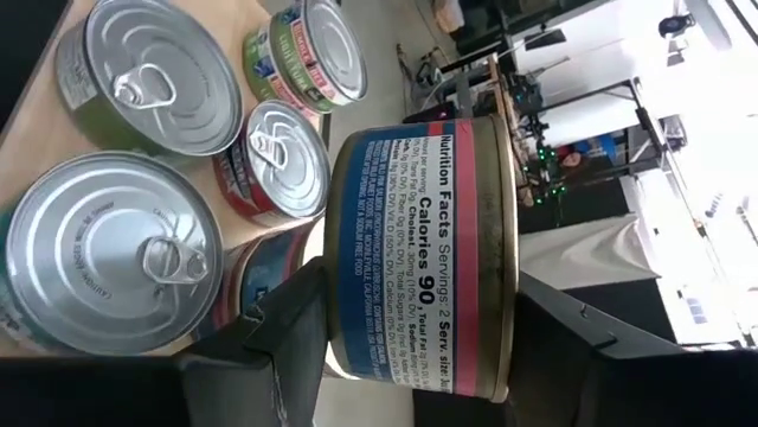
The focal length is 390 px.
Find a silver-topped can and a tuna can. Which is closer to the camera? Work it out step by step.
Silver-topped can: at (314, 45), depth ≈ 26.7 cm
Tuna can: at (422, 260), depth ≈ 8.5 cm
Compare the depths: 8.5 < 26.7
Closer to the camera: tuna can
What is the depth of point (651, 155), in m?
4.017
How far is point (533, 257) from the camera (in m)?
4.853
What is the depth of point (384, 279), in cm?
8.7
